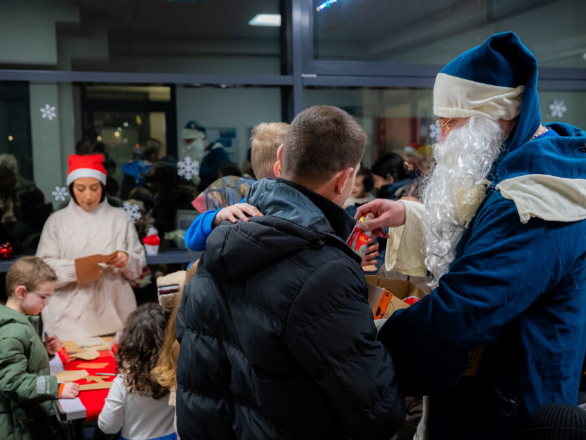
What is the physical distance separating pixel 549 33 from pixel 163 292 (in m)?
4.70

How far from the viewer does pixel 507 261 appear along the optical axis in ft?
5.60

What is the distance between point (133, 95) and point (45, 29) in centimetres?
83

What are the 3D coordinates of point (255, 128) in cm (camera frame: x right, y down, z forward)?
(-19, -45, 295)

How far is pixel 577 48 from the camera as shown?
5898mm

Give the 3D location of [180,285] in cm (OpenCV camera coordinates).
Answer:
(-58, 34, 308)

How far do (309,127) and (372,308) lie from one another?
632 millimetres

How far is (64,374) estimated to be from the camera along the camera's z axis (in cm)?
354

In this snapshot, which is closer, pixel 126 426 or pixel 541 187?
pixel 541 187

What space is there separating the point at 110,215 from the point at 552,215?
3.63 metres

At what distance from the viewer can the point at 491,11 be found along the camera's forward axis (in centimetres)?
571

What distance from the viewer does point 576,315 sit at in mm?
1837

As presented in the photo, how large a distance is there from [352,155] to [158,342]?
1.81 metres

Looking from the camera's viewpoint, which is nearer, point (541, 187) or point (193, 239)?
point (541, 187)

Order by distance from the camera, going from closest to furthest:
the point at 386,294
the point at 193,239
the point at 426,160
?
1. the point at 386,294
2. the point at 193,239
3. the point at 426,160

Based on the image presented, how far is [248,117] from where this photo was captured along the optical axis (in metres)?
5.17

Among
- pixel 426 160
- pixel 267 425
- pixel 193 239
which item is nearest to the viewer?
pixel 267 425

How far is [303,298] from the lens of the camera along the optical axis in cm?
149

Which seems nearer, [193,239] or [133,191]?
[193,239]

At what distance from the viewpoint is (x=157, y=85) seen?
4915 millimetres

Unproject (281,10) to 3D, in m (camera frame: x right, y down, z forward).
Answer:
(-0.10, -1.82, 5.20)

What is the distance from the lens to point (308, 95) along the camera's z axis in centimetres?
523

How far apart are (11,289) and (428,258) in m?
2.63
